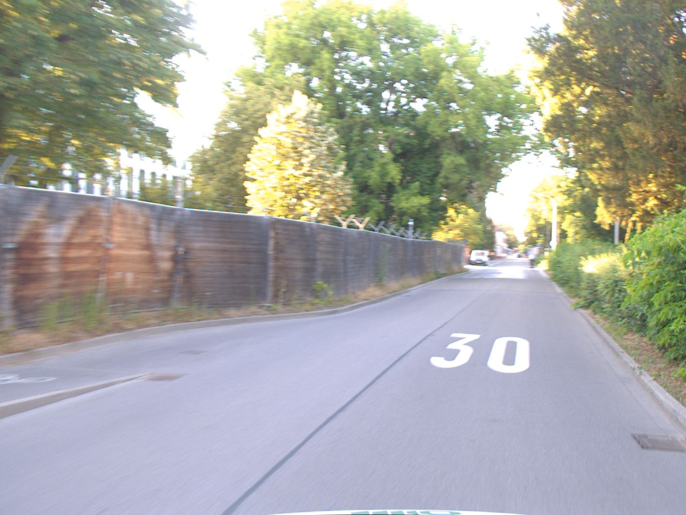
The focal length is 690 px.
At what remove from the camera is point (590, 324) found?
15.6 m

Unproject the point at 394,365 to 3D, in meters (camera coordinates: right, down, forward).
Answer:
(0.69, 1.38, 9.28)

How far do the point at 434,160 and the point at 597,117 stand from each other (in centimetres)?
2304

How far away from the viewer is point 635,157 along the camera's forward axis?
50.5ft

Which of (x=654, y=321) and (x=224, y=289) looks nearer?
(x=654, y=321)

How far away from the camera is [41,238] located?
36.3ft

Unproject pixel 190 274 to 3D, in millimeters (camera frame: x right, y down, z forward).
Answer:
(-3323, 361, 15193)

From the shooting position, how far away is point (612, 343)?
1125cm

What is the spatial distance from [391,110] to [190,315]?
30542 mm

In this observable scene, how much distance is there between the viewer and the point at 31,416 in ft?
22.2

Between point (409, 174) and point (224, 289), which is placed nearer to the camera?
point (224, 289)

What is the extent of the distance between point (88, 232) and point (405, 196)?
26.9 m

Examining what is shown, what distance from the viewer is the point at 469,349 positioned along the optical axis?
1110cm

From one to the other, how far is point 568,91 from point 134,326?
12.5 meters

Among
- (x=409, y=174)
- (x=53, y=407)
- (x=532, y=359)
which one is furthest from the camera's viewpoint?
(x=409, y=174)

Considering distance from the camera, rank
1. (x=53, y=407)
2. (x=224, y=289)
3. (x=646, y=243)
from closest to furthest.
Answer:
(x=53, y=407), (x=646, y=243), (x=224, y=289)

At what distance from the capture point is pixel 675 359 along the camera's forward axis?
377 inches

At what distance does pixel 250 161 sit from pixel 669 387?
83.2 feet

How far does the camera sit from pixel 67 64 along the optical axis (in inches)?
421

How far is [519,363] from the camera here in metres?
9.89

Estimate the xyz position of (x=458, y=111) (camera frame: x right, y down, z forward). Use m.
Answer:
(6.97, -8.41, 41.68)

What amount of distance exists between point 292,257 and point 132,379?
30.2ft

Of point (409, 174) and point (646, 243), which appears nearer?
point (646, 243)
